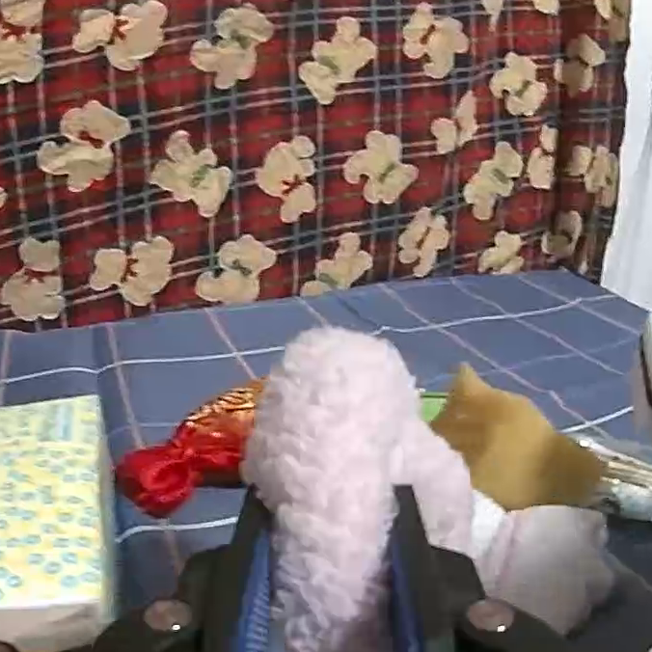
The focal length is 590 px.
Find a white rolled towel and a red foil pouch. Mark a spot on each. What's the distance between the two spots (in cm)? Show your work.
White rolled towel: pixel (538, 549), depth ≈ 18.7 cm
Red foil pouch: pixel (191, 458), depth ≈ 27.3 cm
Gap in the image plane ≈ 13.9 cm
Depth gap = 27.3 - 18.7 = 8.6 cm
Total distance = √(gap in the image plane² + depth gap²) = √(13.9² + 8.6²) = 16.3 cm
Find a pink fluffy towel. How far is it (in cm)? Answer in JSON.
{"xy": [346, 476], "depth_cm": 10.4}
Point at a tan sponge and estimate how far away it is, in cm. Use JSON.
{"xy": [501, 448], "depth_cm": 21.3}
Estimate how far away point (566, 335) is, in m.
0.506
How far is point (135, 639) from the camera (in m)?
0.072
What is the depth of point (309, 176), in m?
0.532
